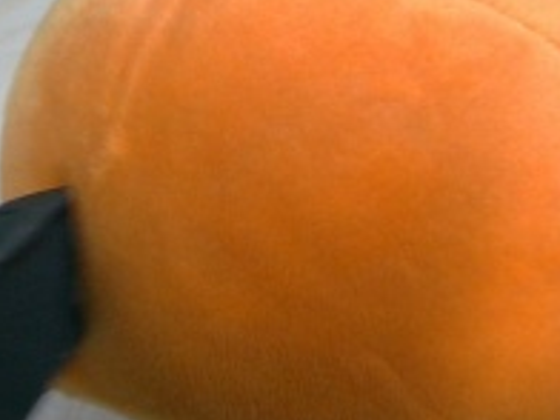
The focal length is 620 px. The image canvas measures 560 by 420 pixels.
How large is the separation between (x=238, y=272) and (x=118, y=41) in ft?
0.110

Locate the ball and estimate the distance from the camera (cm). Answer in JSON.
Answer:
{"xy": [338, 161], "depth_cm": 7.4}

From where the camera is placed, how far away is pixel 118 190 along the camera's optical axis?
8.2 centimetres

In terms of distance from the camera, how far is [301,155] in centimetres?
7.4

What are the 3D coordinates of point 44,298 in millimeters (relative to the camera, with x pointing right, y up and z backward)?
(-29, -11, -77)

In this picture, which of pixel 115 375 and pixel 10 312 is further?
pixel 115 375

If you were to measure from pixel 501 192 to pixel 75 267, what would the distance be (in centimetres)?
5.6

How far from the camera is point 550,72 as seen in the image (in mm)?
73

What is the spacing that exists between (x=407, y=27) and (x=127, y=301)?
51 mm

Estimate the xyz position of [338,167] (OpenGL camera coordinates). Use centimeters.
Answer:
(0.7, 0.5, -7.4)

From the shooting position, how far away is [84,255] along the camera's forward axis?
0.086 meters

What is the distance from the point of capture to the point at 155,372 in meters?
0.088

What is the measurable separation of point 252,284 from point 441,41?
1.49 inches

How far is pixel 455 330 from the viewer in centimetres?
7.6

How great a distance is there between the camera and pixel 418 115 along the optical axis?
7.3 cm

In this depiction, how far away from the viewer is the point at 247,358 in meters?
0.083
